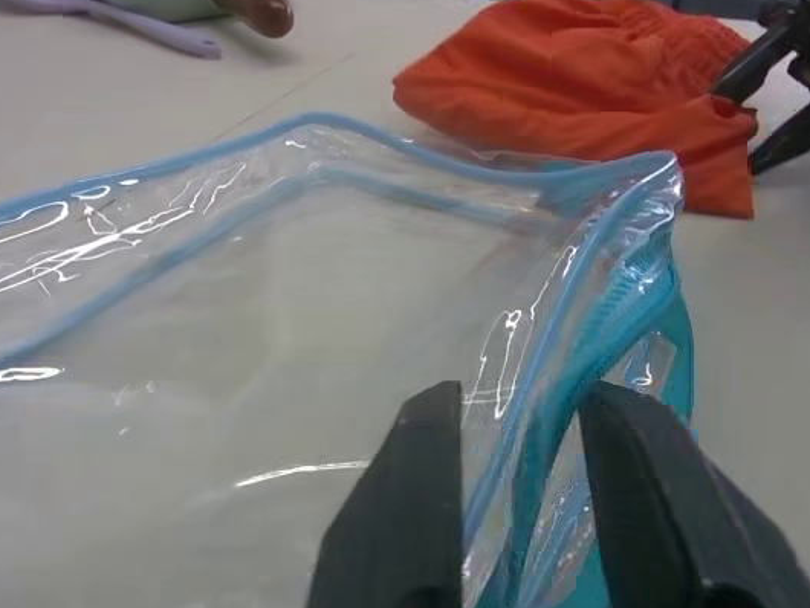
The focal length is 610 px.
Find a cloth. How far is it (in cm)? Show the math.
Position in the image: (557, 72)
Edge pixels: (449, 38), (753, 129)
Size in the image = √((753 - 449)² + (129 - 38)²) = 317 px
True size ≈ 17.1 cm
Depth = focal length · true size / size in the image = 610 · 17.1 / 317 = 32.9 cm
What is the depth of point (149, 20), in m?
0.48
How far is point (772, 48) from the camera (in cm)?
30.3
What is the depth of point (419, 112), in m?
0.33
